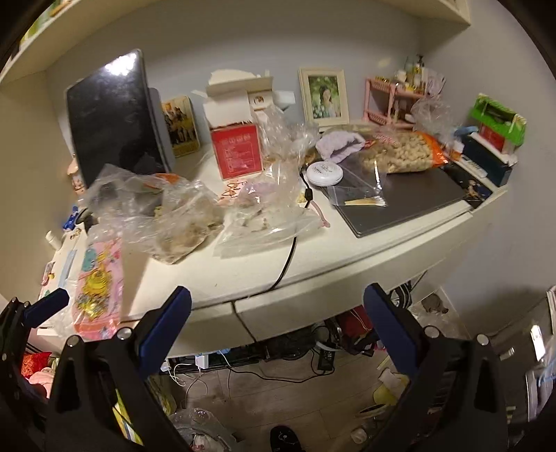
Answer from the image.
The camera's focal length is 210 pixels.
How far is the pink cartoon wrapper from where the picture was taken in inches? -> 10.6 inches.
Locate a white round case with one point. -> [325, 172]
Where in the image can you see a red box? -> [236, 150]
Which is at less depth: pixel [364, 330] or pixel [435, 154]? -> Pixel [435, 154].
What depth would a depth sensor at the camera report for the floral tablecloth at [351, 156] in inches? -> Not in frame.
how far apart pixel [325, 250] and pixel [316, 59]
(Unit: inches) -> 27.1 inches.
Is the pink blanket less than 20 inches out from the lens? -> Pink blanket not visible.
